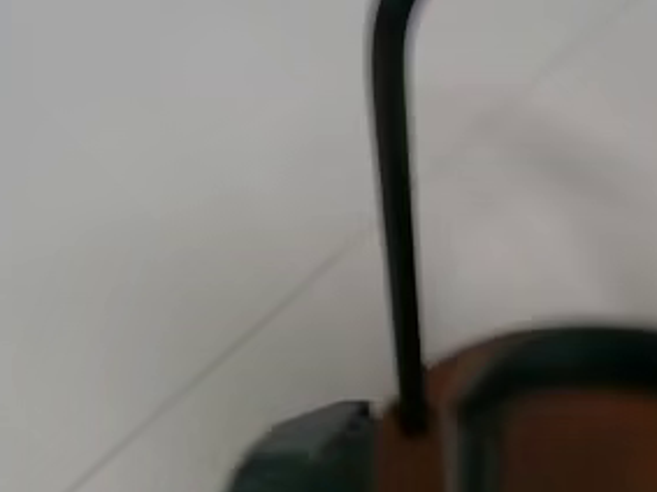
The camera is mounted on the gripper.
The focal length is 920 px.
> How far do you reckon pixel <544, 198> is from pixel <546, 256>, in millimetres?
approx. 23 millimetres
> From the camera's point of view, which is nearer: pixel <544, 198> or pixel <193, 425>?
pixel <193, 425>
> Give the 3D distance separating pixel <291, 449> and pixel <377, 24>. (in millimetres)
approx. 78 millimetres
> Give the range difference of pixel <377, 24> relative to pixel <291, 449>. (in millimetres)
approx. 58 millimetres
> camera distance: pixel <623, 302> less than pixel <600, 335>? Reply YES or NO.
NO
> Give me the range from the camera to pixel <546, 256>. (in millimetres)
approx. 253 millimetres
